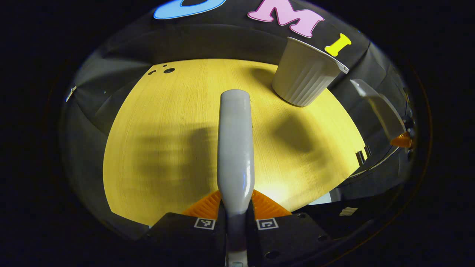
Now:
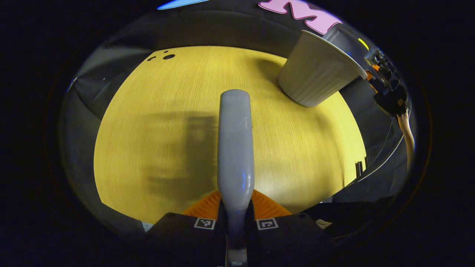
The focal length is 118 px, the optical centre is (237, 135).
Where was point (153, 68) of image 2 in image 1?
[155, 81]
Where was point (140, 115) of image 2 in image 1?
[150, 124]
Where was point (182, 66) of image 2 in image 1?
[184, 79]
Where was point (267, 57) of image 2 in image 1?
[260, 66]
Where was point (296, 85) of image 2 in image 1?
[288, 88]
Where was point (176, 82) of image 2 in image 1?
[181, 93]
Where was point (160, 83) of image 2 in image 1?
[166, 95]
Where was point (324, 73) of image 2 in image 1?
[311, 75]
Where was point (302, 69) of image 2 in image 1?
[292, 73]
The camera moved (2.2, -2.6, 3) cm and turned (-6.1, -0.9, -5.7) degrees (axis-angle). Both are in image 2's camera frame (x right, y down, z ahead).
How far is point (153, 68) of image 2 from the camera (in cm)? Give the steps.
In image 1: (155, 81)
Lens distortion: too large to triangulate
Depth by eye ≈ 29.7 cm
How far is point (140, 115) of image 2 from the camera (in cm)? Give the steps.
In image 1: (150, 124)
Lens distortion: too large to triangulate
Depth by eye ≈ 22.0 cm
